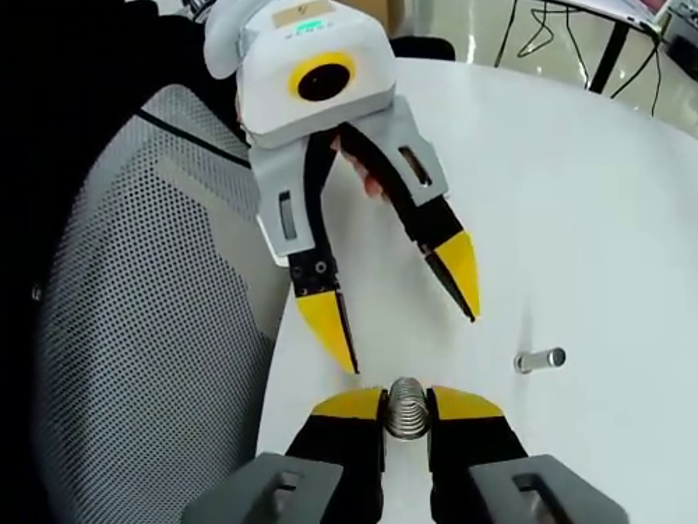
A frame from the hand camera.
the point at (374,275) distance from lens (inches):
9.1
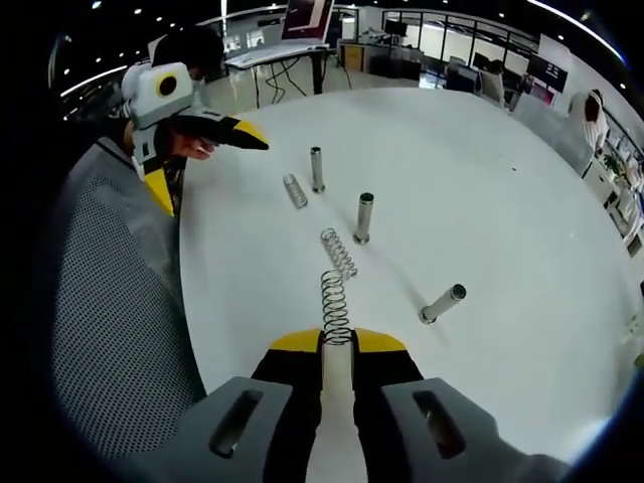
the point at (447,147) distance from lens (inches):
13.2
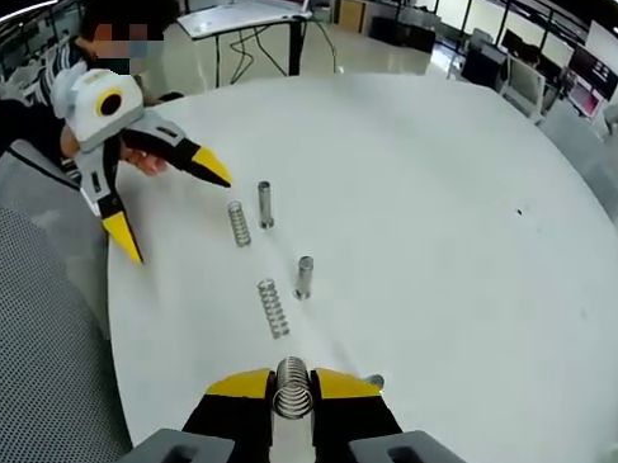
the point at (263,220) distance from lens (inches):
10.9
